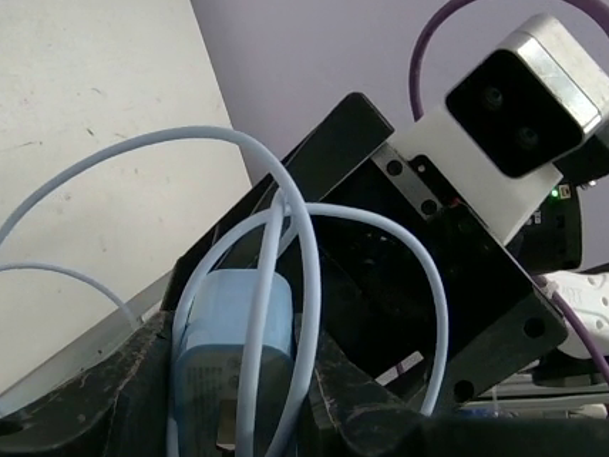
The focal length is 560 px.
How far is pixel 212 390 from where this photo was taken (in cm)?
12.4

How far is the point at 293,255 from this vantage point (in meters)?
0.222

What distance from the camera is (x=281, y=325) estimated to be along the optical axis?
0.426 feet

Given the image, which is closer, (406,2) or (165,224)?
(165,224)

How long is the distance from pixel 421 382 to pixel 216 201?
51.2 centimetres

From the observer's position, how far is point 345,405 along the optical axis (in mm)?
85

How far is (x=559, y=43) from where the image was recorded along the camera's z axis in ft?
0.610

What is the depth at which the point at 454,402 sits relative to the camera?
19.4 centimetres

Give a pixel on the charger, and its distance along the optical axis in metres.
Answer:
[221, 345], 0.122 metres

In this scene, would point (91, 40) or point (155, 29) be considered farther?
point (155, 29)

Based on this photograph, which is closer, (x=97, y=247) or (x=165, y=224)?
(x=97, y=247)

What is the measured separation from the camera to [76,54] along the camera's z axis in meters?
0.498

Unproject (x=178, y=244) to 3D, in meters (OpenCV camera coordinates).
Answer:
(-0.134, 0.017, 0.585)

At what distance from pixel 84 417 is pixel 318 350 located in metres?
0.052

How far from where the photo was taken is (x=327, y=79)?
741 millimetres

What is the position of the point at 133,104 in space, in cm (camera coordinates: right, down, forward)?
(-17.4, -12.5, 56.1)

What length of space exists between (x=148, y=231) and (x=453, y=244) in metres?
0.391

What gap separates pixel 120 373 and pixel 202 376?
0.030 m
